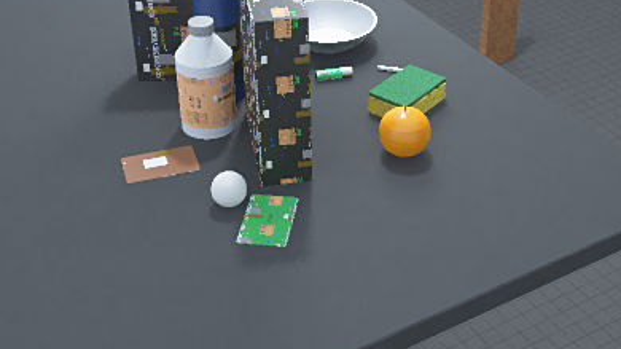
Q1. The sponge located at (408, 91) or the bowl located at (338, 24): which one is farther away from the camera? Use a full sentence.
A1. Between the bowl located at (338, 24) and the sponge located at (408, 91), the one that lies farther from the camera is the bowl.

Q2. From the camera's point of view, is the spot at (438, 263) or the spot at (234, 23) farther away? Use a full sentence.
A2. Looking at the spot at (234, 23) and the spot at (438, 263), the one further back is the spot at (234, 23).

Q3. Measure the sponge located at (408, 91) to the box located at (276, 69), straight line. (Unit: millimeters) Use a full sentence.
A3. The sponge located at (408, 91) and the box located at (276, 69) sit about 251 mm from each other.

Q4. Need depth of the box located at (276, 69) from the camera. (Unit: millimeters) Use a full sentence.
A4. The camera is separated from the box located at (276, 69) by 1056 mm.

Q5. Give the 3D distance separating the card located at (268, 220) and the spot at (410, 120). (Unit: millimeters) Use a full sentence.
A5. The card located at (268, 220) and the spot at (410, 120) sit about 208 mm from each other.

Q6. What's the distance from my viewpoint to the card located at (268, 220)? (Unit: millimeters) Use a full sentence.
A6. The camera is separated from the card located at (268, 220) by 1092 mm.

Q7. Measure how far the spot at (425, 121) and the bowl located at (338, 24) are from each other. (Unit: millimeters) Use a full sentence.
A7. Measured point to point, the spot at (425, 121) and the bowl located at (338, 24) are 347 mm apart.

